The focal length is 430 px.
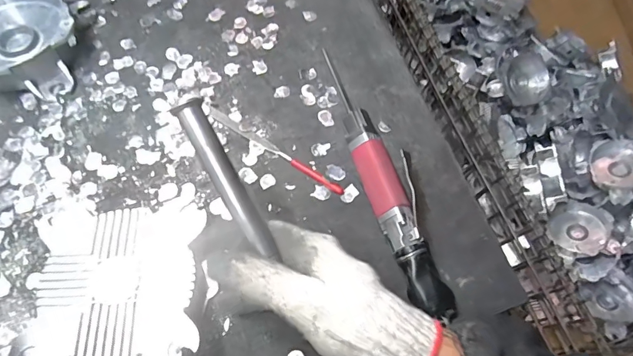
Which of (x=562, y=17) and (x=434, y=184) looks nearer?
(x=434, y=184)

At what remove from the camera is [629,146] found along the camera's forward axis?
3.288 feet

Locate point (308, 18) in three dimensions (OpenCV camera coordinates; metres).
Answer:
(-0.010, -0.191, 0.514)

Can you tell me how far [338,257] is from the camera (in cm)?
29.4

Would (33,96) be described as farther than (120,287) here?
Yes

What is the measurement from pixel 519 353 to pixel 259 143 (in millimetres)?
290

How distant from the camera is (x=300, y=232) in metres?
0.31

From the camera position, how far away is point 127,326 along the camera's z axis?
33.0 centimetres

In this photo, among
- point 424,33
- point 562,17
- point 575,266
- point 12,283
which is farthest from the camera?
point 562,17

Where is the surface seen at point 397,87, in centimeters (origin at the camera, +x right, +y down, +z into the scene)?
(9.0, -10.0, 47.5)

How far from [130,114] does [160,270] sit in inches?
7.43

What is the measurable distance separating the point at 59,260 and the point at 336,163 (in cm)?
25.8

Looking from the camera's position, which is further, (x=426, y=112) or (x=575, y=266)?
(x=575, y=266)

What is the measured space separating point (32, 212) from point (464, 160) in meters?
0.82

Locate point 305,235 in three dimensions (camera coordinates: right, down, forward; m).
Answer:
(-0.008, 0.042, 0.311)

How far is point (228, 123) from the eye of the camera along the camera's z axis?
1.468 ft

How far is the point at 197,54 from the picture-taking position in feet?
1.59

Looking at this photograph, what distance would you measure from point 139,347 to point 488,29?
45.57 inches

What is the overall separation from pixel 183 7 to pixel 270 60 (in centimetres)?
13.1

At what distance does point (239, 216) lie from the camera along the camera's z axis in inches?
12.07

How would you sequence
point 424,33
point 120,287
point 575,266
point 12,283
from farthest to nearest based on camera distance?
point 575,266, point 424,33, point 12,283, point 120,287

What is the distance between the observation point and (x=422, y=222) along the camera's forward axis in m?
0.41

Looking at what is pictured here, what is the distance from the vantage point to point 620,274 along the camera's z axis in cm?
100.1
